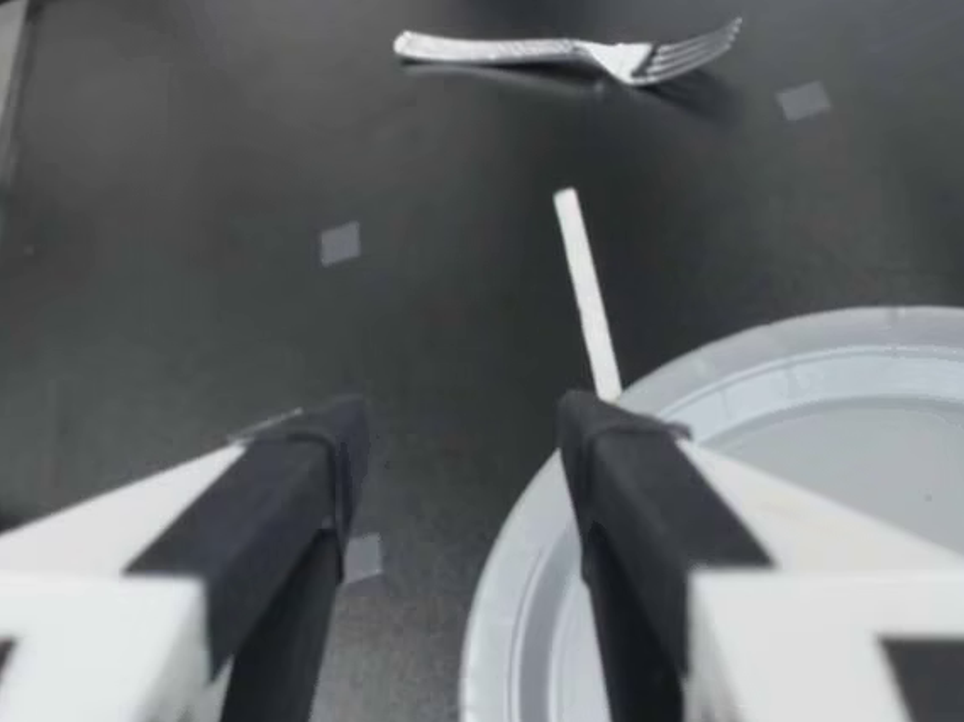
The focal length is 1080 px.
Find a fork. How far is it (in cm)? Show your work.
Location: (634, 63)
Edge pixels: (431, 62), (727, 50)
Size in the image = √((727 − 431)² + (62 − 50)²) = 296 px
Actual size ≈ 14.8 cm
Distance from the camera = focal length × actual size ÷ size in the image = 1080 × 14.8 ÷ 296 = 54.0 cm
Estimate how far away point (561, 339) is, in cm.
42.4
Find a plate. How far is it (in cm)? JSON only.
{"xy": [859, 405], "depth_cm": 37.2}
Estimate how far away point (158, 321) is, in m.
0.503
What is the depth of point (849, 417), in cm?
37.1
